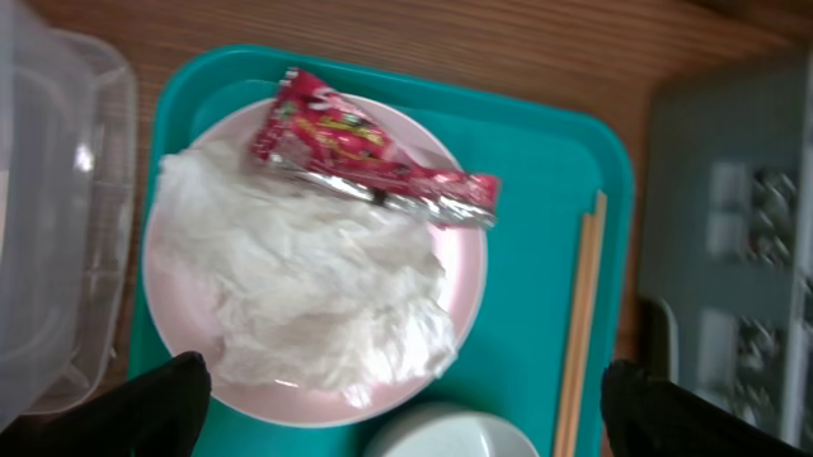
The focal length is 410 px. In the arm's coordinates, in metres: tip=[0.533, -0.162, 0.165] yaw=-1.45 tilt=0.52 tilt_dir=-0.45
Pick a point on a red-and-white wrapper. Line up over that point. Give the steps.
Red-and-white wrapper: pixel (320, 140)
Where the gripper would land: (325, 279)
Error right in the picture ≈ -0.007 m
Error up in the picture ≈ 0.075 m
Picture right, in the arm's axes = (cos(yaw), sin(yaw)) = (cos(-1.45), sin(-1.45)) = (0.121, -0.993)
Picture up, in the arm's axes = (-sin(yaw), cos(yaw)) = (0.993, 0.121)
Move = error right × picture right + error up × picture up = -0.007 × (0.121, -0.993) + 0.075 × (0.993, 0.121) = (0.074, 0.016) m
Target = tip + move = (0.533, -0.162) + (0.074, 0.016) = (0.607, -0.146) m
Distance to move = √(0.074² + 0.016²) = 0.076 m
Already lined up (within 0.02 m)? 0.076 ≥ 0.02, so no
